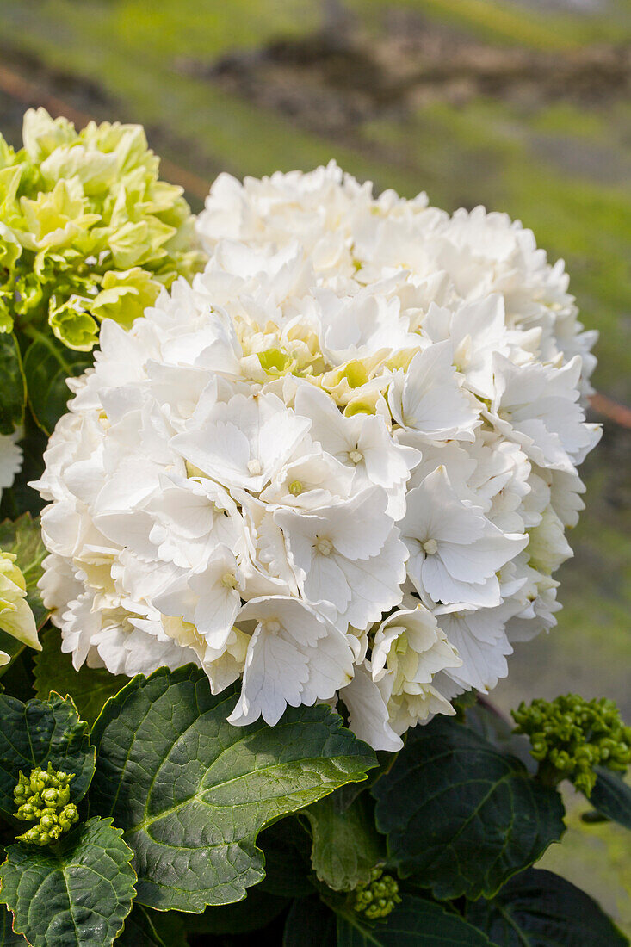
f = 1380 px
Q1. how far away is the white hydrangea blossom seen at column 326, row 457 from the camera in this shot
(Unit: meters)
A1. 0.397 meters

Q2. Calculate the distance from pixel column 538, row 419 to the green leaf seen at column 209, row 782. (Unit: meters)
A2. 0.156 meters

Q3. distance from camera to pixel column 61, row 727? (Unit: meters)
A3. 0.420 meters

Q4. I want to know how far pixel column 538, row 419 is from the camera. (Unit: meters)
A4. 0.451 meters

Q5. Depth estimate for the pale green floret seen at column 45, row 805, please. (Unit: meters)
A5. 0.414 meters

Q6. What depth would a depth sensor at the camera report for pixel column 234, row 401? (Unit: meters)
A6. 0.409 meters

